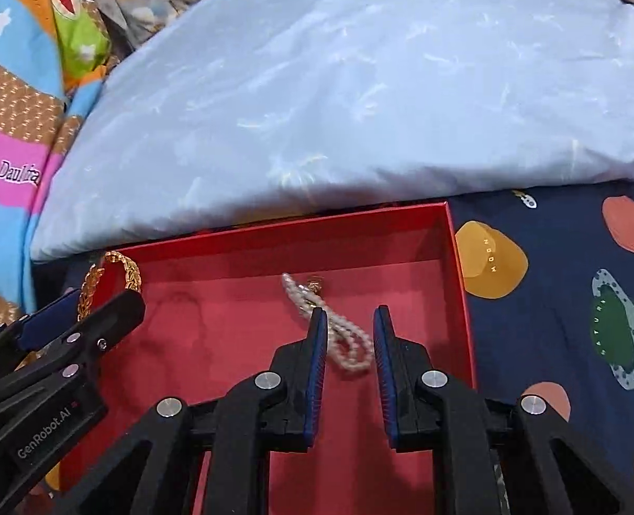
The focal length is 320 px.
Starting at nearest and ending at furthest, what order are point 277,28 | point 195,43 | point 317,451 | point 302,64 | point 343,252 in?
point 317,451, point 343,252, point 302,64, point 277,28, point 195,43

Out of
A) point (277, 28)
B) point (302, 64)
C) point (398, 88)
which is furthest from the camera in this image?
point (277, 28)

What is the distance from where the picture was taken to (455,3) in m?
0.294

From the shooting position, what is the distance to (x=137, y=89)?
43.7 centimetres

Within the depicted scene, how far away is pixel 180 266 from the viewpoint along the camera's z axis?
0.684 ft

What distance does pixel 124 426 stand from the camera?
0.610 ft

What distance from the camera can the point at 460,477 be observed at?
43 mm

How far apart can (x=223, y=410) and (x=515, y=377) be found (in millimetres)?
137

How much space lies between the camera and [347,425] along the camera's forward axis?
0.486 feet

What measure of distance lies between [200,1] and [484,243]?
3.095 feet

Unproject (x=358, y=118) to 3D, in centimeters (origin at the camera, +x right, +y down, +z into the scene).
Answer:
(2.8, -9.8, 21.2)

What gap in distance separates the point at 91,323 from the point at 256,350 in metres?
0.099

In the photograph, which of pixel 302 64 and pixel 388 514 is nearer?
pixel 388 514

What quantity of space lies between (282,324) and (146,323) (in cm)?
12.0

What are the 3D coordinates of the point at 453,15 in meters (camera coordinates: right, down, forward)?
(0.152, -0.282, 0.275)

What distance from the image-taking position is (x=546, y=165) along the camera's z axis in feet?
0.510

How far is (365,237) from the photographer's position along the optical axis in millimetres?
166

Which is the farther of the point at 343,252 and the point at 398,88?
the point at 398,88

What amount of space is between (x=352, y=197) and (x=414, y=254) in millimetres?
50

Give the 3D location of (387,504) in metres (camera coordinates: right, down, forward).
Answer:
(0.030, 0.120, 0.121)

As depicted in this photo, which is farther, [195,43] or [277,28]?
[195,43]

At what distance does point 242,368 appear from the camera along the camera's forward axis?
183 mm

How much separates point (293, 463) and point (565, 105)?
28.9 centimetres
